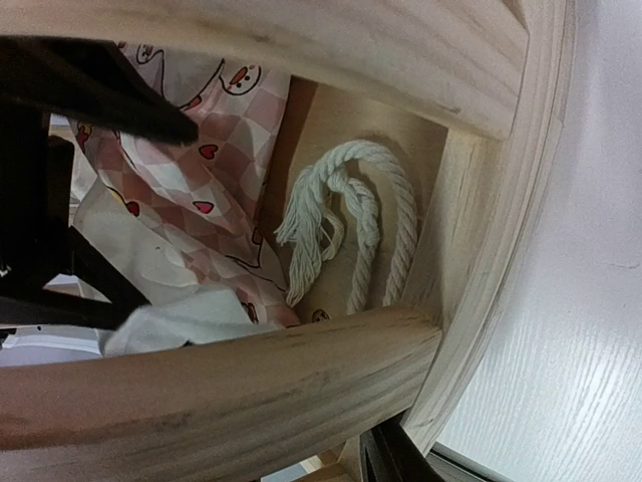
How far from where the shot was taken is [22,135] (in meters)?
0.106

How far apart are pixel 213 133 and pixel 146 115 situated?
0.235 ft

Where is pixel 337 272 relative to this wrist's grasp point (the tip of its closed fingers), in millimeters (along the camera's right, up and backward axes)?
(10, 39, -48)

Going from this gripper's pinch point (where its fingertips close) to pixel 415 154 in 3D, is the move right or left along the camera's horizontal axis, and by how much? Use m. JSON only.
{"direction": "right", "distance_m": 0.034}

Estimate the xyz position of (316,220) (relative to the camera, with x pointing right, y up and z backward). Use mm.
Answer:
(1, 9, -142)

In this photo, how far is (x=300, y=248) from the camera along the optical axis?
0.151m

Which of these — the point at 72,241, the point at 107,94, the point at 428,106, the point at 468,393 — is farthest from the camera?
the point at 468,393

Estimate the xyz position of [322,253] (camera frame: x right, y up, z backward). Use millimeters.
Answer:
(4, -5, -146)

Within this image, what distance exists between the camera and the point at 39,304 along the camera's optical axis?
0.110 meters

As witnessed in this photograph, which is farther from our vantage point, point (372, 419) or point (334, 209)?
point (334, 209)

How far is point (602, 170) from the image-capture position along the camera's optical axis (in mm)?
128

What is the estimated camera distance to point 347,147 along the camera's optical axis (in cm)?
12.7

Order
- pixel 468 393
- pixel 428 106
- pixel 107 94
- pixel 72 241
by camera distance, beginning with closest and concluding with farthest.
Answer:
pixel 428 106
pixel 107 94
pixel 72 241
pixel 468 393

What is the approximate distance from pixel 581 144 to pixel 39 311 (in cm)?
26.6

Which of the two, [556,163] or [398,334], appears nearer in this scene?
[398,334]

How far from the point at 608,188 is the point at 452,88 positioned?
0.445ft

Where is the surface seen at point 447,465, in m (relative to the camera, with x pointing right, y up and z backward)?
(0.097, -0.161, -0.200)

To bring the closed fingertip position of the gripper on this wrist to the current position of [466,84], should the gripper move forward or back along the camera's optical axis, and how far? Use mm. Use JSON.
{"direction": "back", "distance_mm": 31}

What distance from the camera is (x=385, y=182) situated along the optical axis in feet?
0.390

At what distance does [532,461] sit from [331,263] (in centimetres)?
18.0

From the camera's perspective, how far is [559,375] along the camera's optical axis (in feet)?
0.483

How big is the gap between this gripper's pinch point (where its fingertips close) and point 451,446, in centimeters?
17.3

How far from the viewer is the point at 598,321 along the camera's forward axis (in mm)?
132

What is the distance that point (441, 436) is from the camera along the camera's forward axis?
0.208 metres

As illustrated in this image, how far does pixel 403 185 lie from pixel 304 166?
0.189 feet

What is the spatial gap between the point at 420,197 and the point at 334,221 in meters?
0.040

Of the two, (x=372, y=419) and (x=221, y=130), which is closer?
(x=372, y=419)
